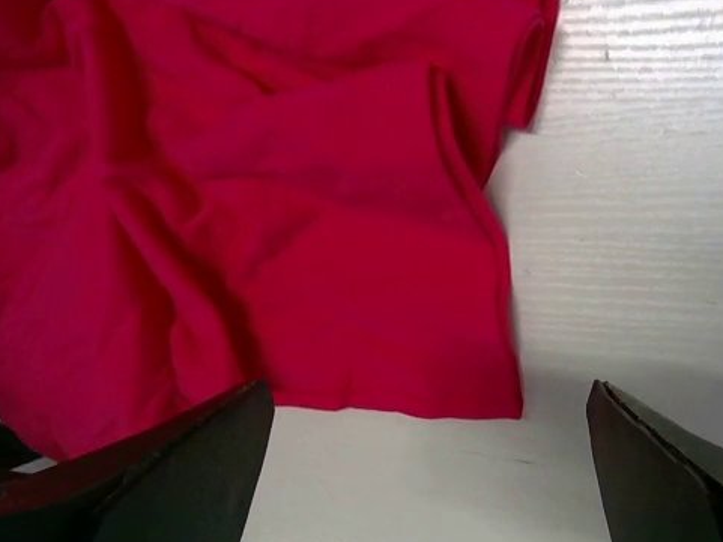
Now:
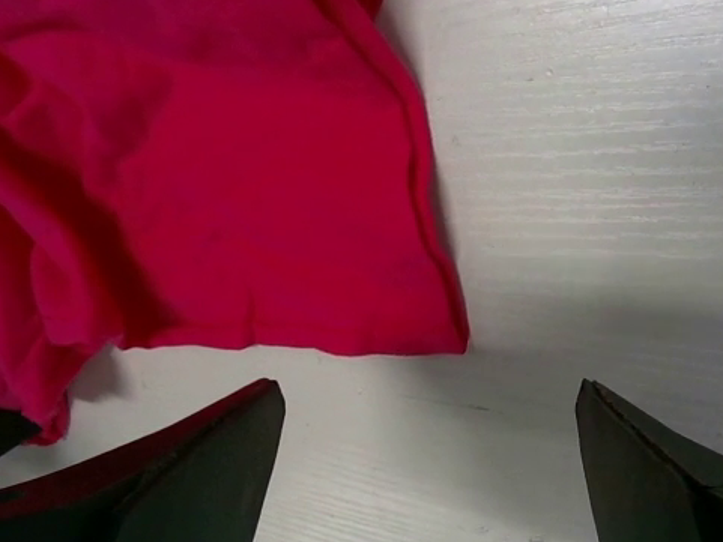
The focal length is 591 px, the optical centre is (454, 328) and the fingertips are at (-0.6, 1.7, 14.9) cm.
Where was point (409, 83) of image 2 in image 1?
[499, 232]
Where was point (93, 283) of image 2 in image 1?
[228, 351]
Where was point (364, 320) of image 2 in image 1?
[442, 391]
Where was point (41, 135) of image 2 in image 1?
[202, 243]
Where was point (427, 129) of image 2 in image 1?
[508, 263]
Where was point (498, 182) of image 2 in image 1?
[555, 302]
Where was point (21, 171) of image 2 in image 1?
[184, 267]
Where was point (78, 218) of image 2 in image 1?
[220, 303]
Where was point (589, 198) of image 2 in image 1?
[617, 317]
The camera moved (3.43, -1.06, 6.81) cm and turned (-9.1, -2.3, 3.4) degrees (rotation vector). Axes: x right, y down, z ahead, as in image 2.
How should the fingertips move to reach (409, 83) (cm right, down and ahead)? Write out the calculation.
Match in image 1: (499, 232)
Lens distortion: small
With the camera's turn undone = (499, 232) rotated by (9.1, 2.3, -3.4) degrees = (516, 128)
Disparity in x = 516 - 409 = 107 px
Pixels from centre = 516 - 454 = 62 px
Depth = (focal length * move right - pixels from centre * move ahead) / disparity = (591 * 3.43 - 62 * 6.81) / 107 = (2027.13 - 422.22) / 107 = 1604.91 / 107 = 15.0 cm
Right of the camera = (x - centre x) * depth / focal length = (409 - 454) * 15.0 / 591 = -1.1 cm
Down from the camera = (y - centre y) * depth / focal length = (83 - 328) * 15.0 / 591 = -6.2 cm
From the fingertips = (right, down, depth) - fingertips = (-1.1, -6.2, 15.0) - (-0.6, 1.7, 14.9) = (-0.5, -7.9, 0.1) cm
If I closed now, would that point be between the fingertips? no
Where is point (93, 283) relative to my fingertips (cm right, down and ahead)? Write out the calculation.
Match in image 1: (228, 351)
Lens distortion: small
With the camera's turn undone = (228, 351) rotated by (9.1, 2.3, -3.4) degrees = (253, 270)
Disparity in x = 253 - 93 = 160 px
Pixels from centre = 253 - 454 = -201 px
Depth = (focal length * move right - pixels from centre * move ahead) / disparity = (591 * 3.43 - (-201) * 6.81) / 160 = (2027.13 - (-1368.81)) / 160 = 3395.94 / 160 = 21.2 cm
Right of the camera: about -13.1 cm
Down from the camera: about -1.7 cm
From the fingertips = (right, down, depth) - fingertips = (-13.1, -1.7, 21.2) - (-0.6, 1.7, 14.9) = (-12.5, -3.4, 6.3) cm
If I closed now, would that point be between the fingertips? no
